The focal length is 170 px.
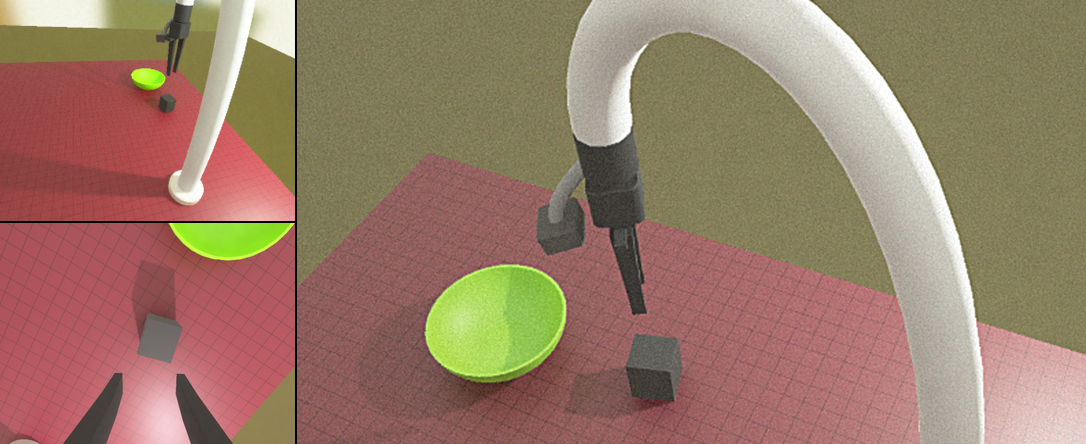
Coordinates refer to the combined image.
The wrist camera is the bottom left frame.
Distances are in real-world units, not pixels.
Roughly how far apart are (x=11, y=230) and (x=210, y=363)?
0.352 meters

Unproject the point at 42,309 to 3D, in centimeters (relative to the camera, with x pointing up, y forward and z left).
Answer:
(3.7, 26.1, 16.0)

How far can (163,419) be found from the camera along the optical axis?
0.302 metres

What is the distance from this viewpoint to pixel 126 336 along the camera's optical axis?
0.269 metres

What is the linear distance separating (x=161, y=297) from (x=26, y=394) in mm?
281

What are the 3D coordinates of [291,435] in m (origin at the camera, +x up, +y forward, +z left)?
(-0.810, 1.366, -1.146)

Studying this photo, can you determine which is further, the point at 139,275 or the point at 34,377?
the point at 34,377

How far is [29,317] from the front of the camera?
264mm

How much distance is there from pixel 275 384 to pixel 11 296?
17.30 inches

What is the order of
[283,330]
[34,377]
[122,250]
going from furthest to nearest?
[34,377]
[283,330]
[122,250]

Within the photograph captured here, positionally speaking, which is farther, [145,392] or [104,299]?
[145,392]

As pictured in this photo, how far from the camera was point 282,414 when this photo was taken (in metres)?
1.327

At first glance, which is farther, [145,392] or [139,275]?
[145,392]

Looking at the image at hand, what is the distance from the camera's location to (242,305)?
256 mm

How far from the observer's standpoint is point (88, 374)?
28.5cm

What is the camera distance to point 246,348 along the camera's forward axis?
27.0 cm

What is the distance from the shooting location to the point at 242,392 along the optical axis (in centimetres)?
28.7

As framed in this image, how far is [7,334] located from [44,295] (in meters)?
0.090

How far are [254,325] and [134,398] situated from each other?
0.739 ft

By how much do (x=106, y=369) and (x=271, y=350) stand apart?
0.876ft

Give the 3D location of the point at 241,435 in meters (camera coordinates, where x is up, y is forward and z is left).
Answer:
(-0.823, 1.375, -0.757)

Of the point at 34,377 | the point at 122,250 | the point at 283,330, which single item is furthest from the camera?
the point at 34,377

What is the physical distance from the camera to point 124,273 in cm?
24.8
